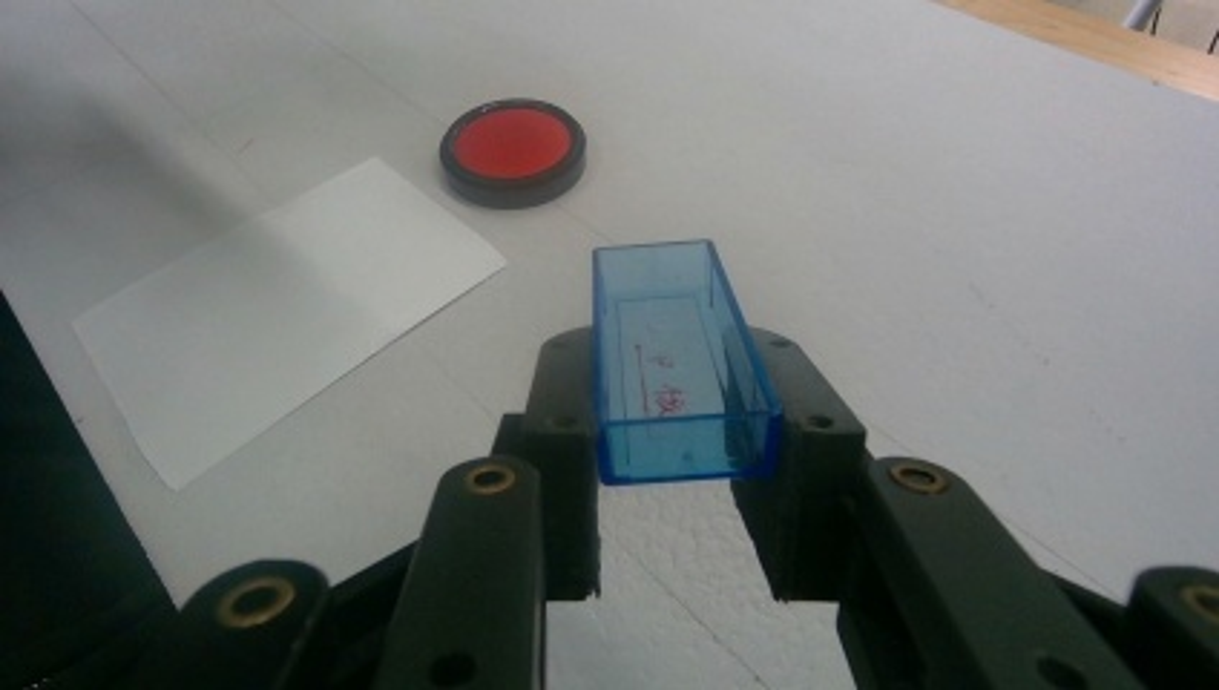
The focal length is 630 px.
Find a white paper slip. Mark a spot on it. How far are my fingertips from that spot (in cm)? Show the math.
Where the fingertips would meet: at (657, 380), depth ≈ 11.2 cm
White paper slip: at (222, 340), depth ≈ 24.3 cm
Forward = object depth - fingertip depth = 24.3 - 11.2 = 13.1 cm
Right of the fingertips ≈ -16.0 cm
Down from the fingertips ≈ -0.8 cm
Straight-line distance = √(forward² + right² + down²) = √(13.1² + (-16.0)² + (-0.8)²) = 20.7 cm
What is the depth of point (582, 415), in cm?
8.0
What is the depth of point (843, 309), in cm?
24.9
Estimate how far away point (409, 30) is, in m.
0.382
